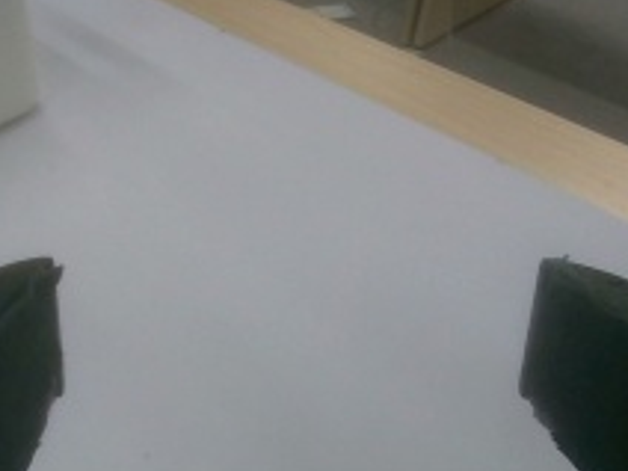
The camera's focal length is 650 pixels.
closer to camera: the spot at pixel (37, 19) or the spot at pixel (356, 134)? Comparing the spot at pixel (37, 19) with the spot at pixel (356, 134), the nearer to the camera is the spot at pixel (356, 134).
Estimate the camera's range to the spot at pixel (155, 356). The picture puts the spot at pixel (155, 356) at a depth of 238mm.
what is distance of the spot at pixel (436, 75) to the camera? The picture puts the spot at pixel (436, 75) at a depth of 446mm.
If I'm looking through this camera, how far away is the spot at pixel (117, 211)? By my estimate, the spot at pixel (117, 211) is 291mm from the camera.
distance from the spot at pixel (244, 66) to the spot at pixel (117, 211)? A straight line from the spot at pixel (244, 66) to the spot at pixel (117, 211) would be 143mm long.
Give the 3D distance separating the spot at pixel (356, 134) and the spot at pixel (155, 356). The direct distance between the spot at pixel (356, 134) and the spot at pixel (155, 356) works out to 171mm.
